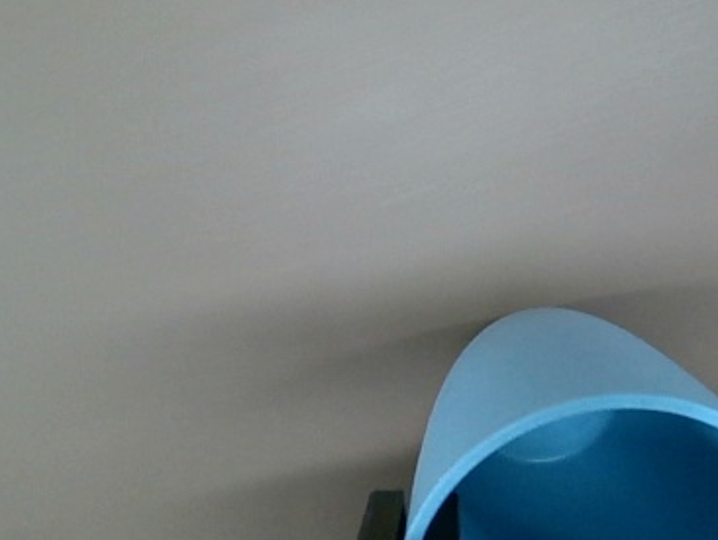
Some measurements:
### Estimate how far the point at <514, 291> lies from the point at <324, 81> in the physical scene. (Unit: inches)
3.4

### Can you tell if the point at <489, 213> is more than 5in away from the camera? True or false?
true

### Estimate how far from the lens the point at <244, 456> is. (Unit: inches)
10.1

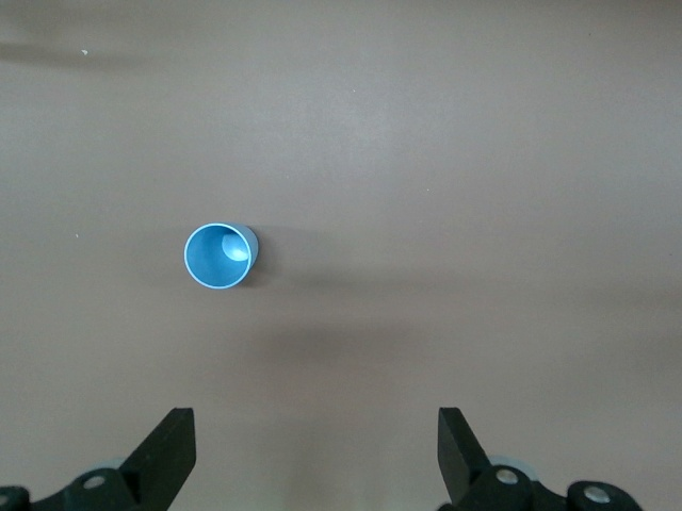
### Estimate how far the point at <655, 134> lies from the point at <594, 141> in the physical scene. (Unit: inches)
3.3

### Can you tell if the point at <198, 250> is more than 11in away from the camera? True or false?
true

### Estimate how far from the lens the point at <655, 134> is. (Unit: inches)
21.9

